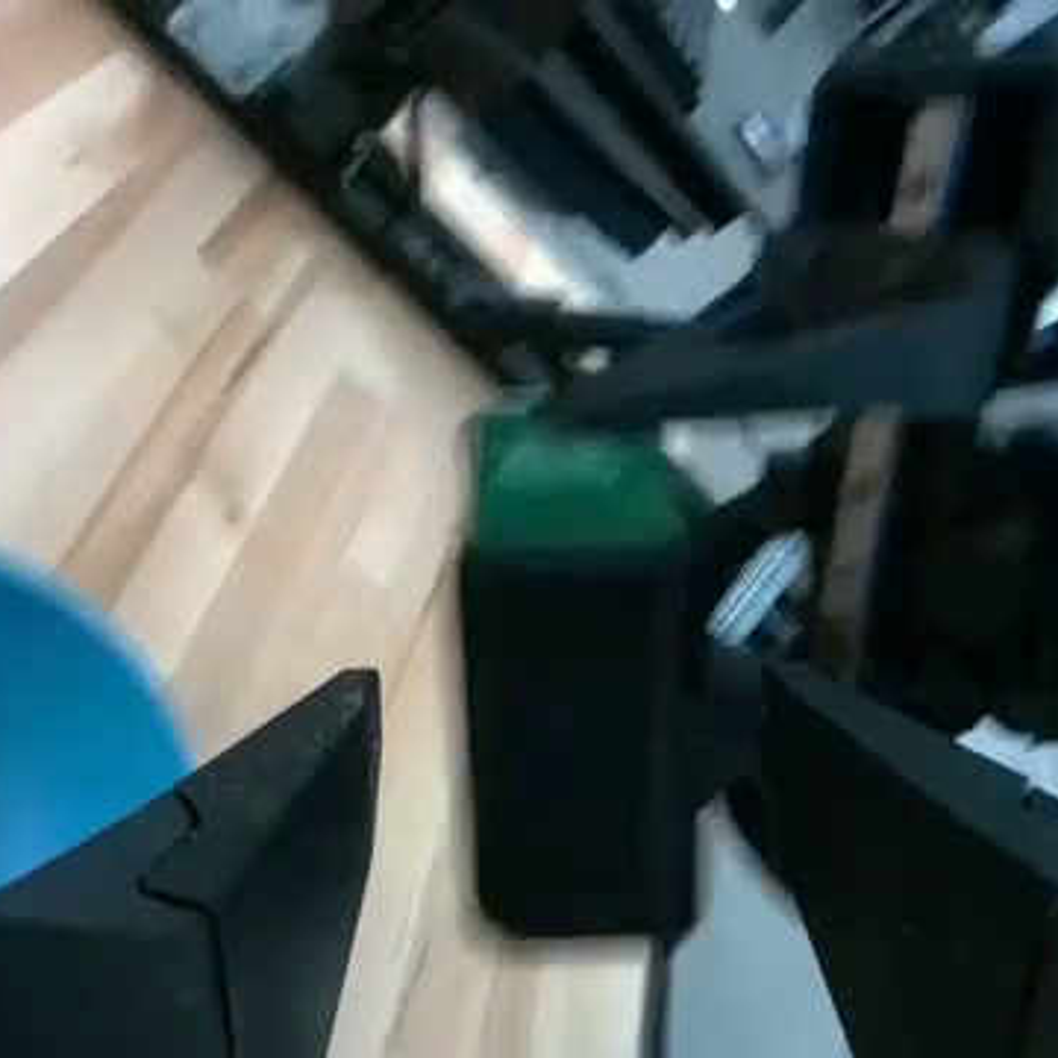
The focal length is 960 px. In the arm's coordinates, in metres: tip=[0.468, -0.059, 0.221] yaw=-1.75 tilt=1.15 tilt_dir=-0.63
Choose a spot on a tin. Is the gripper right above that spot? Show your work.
Tin: at (574, 677)
Going straight down, the gripper lands at: (574, 704)
Error right in the picture ≈ -0.001 m
Error up in the picture ≈ 0.003 m
Picture right, in the arm's axes = (cos(yaw), sin(yaw)) = (cos(-1.75), sin(-1.75)) = (-0.178, -0.984)
Picture up, in the arm's axes = (-sin(yaw), cos(yaw)) = (0.984, -0.178)
Move = error right * picture right + error up * picture up = -0.001 * (-0.178, -0.984) + 0.003 * (0.984, -0.178) = (0.003, 0.000) m
Target = tip + move = (0.468, -0.059) + (0.003, 0.000) = (0.471, -0.059) m
Length of the move = sqrt(0.003^2 + 0.000^2) = 0.003 m
Lined up (within 0.02 m)? 0.003 < 0.02, so yes
